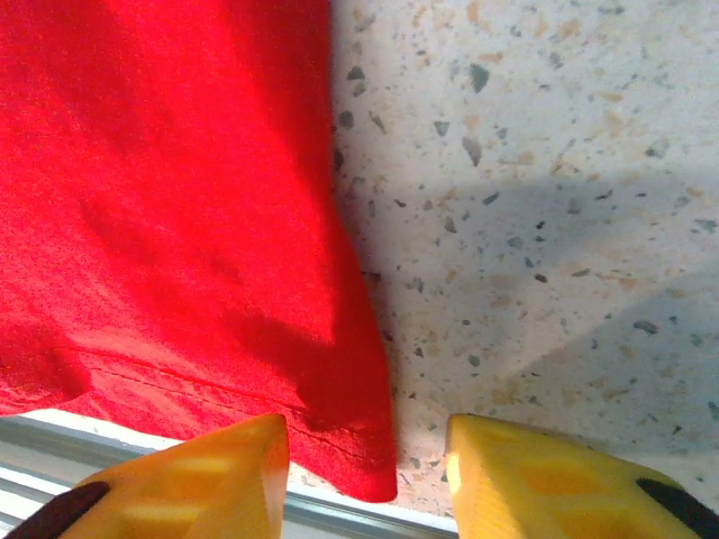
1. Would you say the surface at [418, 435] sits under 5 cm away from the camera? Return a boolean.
false
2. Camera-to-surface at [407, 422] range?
9.4 cm
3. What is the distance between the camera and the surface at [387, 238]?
7.6 cm
